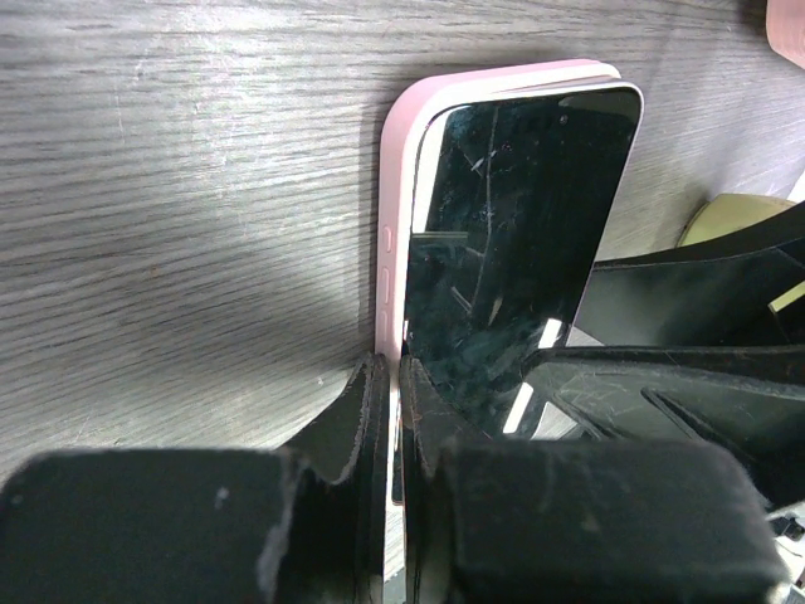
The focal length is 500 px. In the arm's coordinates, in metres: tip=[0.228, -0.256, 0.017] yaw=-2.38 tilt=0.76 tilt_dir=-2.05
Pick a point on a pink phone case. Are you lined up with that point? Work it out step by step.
Pink phone case: at (440, 93)
Spot straight below the gripper: (375, 351)
Error right in the picture ≈ 0.010 m
Error up in the picture ≈ 0.077 m
Picture right, in the arm's axes = (cos(yaw), sin(yaw)) = (cos(-2.38), sin(-2.38)) = (-0.724, -0.690)
Picture up, in the arm's axes = (-sin(yaw), cos(yaw)) = (0.690, -0.724)
Move = error right * picture right + error up * picture up = 0.010 * (-0.724, -0.690) + 0.077 * (0.690, -0.724) = (0.046, -0.063) m
Target = tip + move = (0.228, -0.256) + (0.046, -0.063) = (0.274, -0.319) m
Distance to move = sqrt(0.046^2 + (-0.063)^2) = 0.078 m
Lined up (within 0.02 m)? 0.078 >= 0.02, so no
